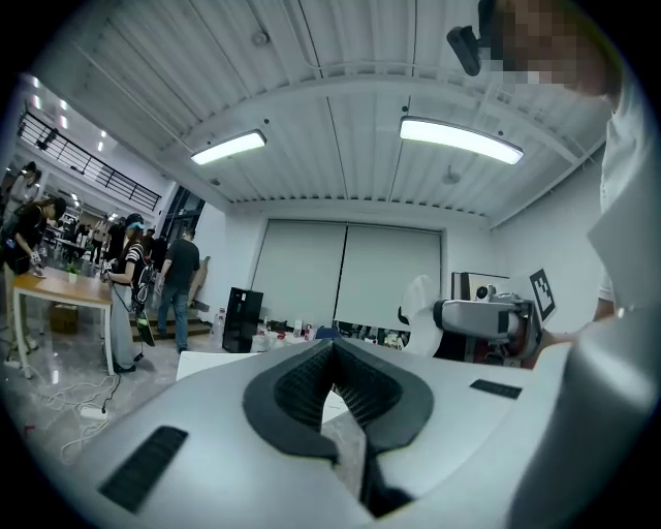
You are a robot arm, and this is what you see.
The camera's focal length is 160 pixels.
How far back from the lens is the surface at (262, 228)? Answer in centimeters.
325.5 centimeters
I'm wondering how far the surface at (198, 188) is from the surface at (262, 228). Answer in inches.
65.0 inches
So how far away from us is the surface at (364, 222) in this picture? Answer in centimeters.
290.6 centimeters
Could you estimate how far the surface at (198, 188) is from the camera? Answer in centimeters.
246.6 centimeters
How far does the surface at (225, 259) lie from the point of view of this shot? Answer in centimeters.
316.3 centimeters
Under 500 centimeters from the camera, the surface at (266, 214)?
yes
